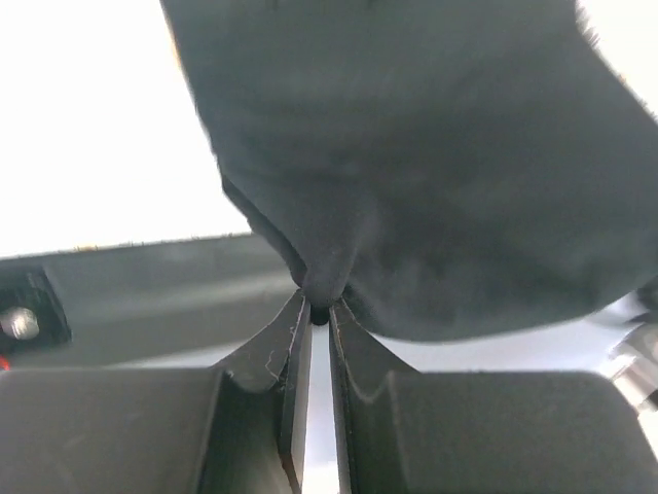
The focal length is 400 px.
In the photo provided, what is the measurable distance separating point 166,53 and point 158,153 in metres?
0.06

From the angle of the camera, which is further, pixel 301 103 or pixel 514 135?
pixel 514 135

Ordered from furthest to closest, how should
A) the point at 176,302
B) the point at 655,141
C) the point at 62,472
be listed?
the point at 176,302 > the point at 655,141 > the point at 62,472

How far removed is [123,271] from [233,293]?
8.2cm

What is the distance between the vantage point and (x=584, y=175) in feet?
0.77

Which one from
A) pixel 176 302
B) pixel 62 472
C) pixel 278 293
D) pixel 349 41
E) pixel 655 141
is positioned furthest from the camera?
pixel 278 293

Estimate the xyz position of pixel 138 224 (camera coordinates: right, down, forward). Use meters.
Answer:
(-0.116, -0.016, 0.254)

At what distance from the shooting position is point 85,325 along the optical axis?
0.954 feet

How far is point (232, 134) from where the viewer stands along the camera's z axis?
0.21 m

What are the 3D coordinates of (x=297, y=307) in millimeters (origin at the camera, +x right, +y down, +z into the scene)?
(-7, 18, 126)

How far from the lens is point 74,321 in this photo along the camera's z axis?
11.24 inches

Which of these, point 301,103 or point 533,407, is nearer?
point 533,407

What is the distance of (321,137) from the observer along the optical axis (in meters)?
0.22

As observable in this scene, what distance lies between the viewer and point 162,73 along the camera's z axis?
8.09 inches

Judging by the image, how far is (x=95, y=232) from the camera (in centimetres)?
24.8

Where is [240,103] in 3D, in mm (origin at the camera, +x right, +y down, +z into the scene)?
(-42, -77, 211)

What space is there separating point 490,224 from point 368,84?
10.9cm

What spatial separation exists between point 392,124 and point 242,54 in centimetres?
9.0

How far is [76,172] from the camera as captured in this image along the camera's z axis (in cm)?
22.2

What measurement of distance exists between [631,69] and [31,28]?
0.39 metres

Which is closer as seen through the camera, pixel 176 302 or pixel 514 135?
pixel 514 135

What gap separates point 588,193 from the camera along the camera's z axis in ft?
0.77
